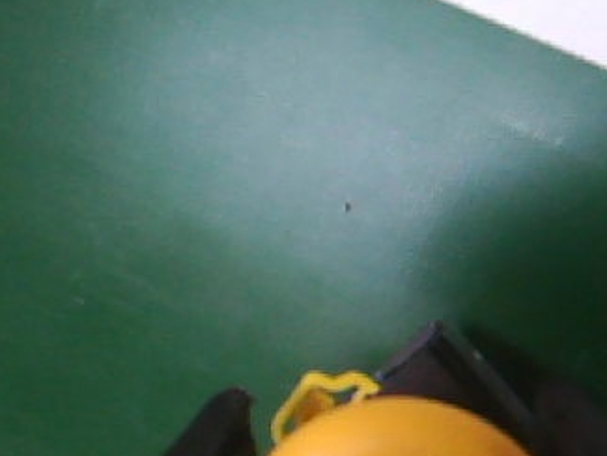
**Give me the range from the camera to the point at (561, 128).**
166 mm, roughly.

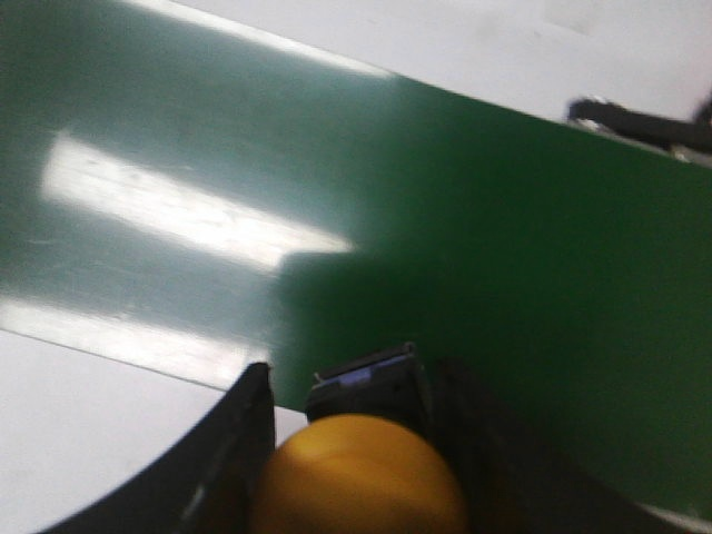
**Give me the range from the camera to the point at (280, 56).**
227 mm, roughly.

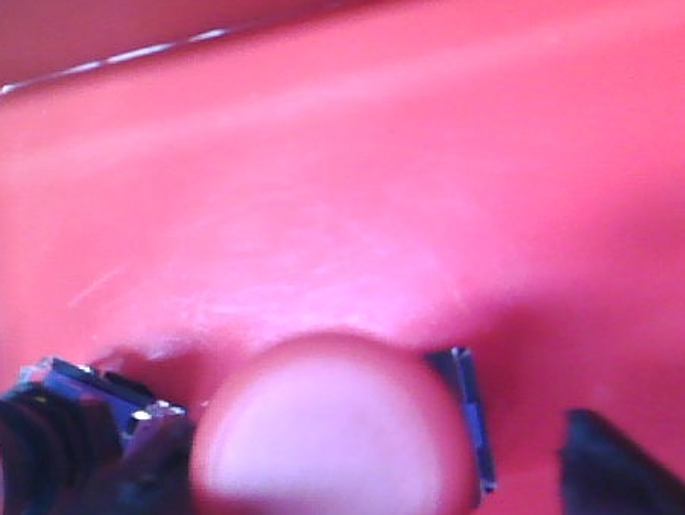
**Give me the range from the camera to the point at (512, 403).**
167 mm, roughly.

